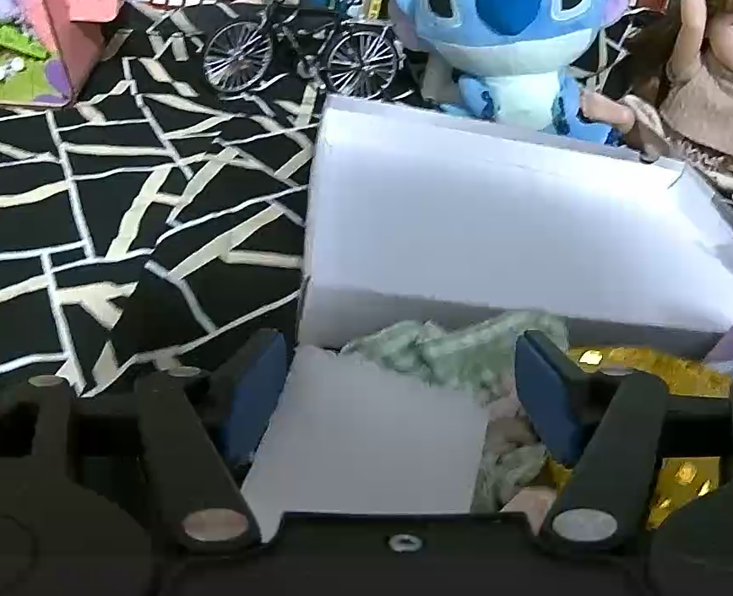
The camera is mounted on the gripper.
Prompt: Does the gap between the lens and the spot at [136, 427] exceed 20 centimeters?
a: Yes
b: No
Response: b

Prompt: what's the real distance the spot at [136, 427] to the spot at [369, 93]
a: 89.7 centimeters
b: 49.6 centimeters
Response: b

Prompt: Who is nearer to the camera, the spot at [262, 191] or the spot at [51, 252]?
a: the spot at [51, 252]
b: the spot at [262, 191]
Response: a

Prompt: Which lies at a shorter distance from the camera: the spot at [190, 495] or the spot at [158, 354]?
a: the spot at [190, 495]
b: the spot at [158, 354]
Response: a

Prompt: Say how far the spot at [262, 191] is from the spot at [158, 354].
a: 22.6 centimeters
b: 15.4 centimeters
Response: b

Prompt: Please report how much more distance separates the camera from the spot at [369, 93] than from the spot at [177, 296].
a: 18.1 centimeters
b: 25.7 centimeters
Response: b

